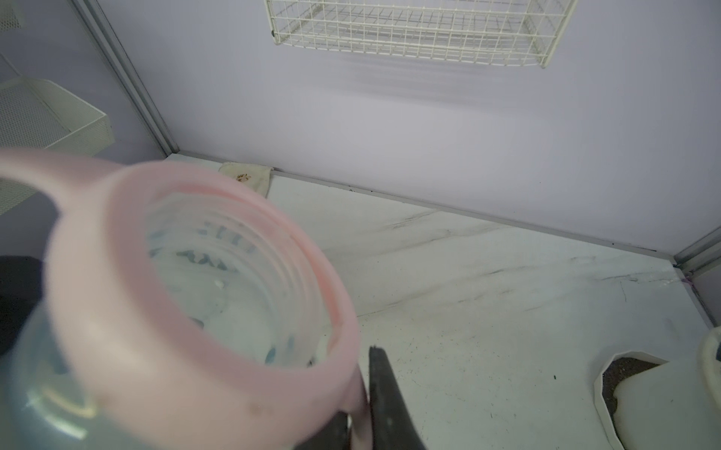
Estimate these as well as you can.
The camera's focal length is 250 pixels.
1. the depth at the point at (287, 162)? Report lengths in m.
0.62 meters
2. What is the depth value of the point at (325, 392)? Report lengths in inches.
3 inches
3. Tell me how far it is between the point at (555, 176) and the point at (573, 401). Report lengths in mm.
329 millimeters
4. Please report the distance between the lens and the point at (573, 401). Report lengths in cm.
33 centimeters
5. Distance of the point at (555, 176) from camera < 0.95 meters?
yes
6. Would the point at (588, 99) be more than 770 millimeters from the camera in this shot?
no
